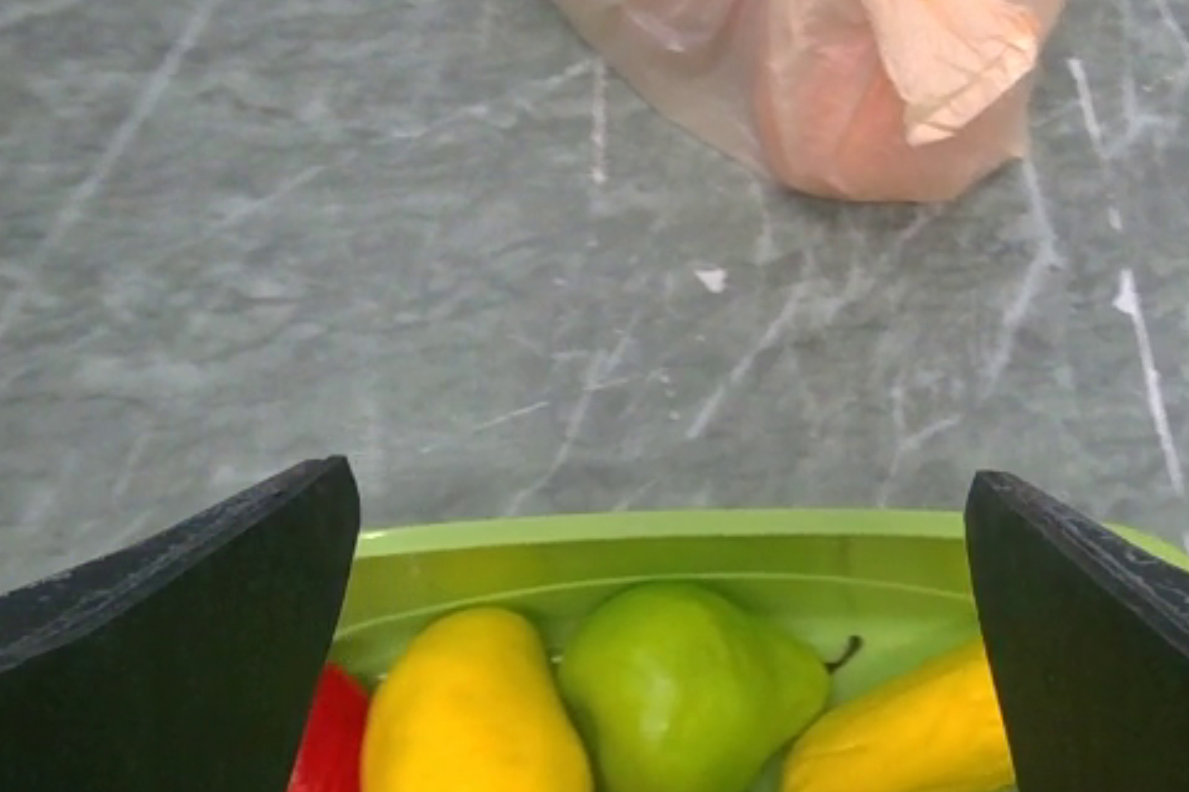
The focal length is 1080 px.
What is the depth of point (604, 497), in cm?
41.1
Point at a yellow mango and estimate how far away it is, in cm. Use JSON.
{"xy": [475, 756], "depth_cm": 29.2}
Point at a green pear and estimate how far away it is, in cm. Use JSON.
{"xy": [693, 686], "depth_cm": 32.5}
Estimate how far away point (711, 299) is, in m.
0.445
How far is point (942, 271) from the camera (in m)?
0.456
